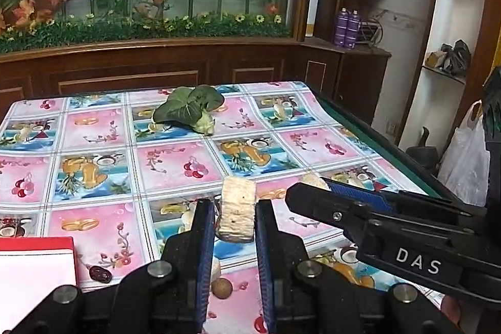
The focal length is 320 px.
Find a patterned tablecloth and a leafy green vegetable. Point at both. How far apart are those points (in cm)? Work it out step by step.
Patterned tablecloth: at (115, 221), depth ≈ 38.8 cm
Leafy green vegetable: at (189, 105), depth ≈ 60.6 cm
Difference in the image plane ≈ 18.3 cm
Depth difference = 60.6 − 38.8 = 21.8 cm
Straight-line distance = √(difference in the image plane² + depth difference²) = √(18.3² + 21.8²) = 28.5 cm
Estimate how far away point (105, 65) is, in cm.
129.0
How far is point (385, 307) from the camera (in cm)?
6.3
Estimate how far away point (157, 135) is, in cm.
59.8
